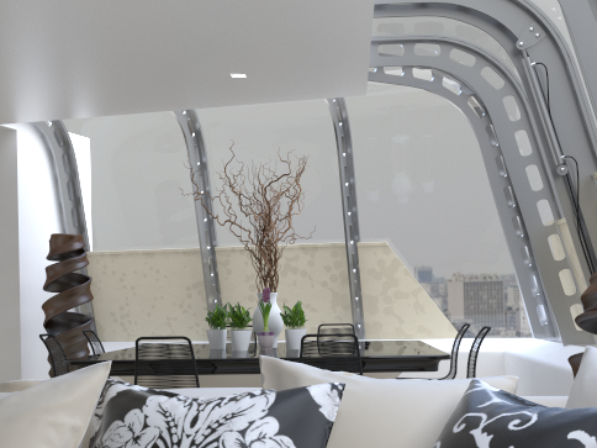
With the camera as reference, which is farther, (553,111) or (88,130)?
(88,130)

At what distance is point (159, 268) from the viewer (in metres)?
11.8

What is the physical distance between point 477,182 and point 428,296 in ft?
4.12

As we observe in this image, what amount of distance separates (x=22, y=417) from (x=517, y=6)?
5.86 meters

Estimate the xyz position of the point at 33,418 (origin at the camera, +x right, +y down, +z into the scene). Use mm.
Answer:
(-559, 411, 2274)

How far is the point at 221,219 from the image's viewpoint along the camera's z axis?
37.9 feet

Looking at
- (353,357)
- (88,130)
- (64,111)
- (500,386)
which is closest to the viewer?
(500,386)

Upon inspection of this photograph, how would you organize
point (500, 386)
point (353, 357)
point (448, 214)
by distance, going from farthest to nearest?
1. point (448, 214)
2. point (353, 357)
3. point (500, 386)

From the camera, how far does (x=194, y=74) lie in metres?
8.63

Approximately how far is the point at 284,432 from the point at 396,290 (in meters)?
8.93

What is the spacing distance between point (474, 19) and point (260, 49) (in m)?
1.49

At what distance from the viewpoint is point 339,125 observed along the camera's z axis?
35.6 feet

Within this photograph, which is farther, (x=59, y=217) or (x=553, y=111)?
(x=59, y=217)

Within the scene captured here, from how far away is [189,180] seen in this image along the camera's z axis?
37.9 ft

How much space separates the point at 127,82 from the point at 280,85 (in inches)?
49.4

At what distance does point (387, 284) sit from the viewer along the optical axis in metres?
11.1

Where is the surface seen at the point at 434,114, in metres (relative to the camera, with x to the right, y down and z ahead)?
(1.30, -1.04, 10.64)

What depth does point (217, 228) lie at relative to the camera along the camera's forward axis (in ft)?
38.0

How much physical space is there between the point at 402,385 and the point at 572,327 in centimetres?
675

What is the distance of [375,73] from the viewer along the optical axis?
969cm

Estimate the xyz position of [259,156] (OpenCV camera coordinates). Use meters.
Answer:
(-0.40, -0.69, 11.27)

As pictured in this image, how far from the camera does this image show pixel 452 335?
1107cm

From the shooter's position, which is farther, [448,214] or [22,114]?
[448,214]
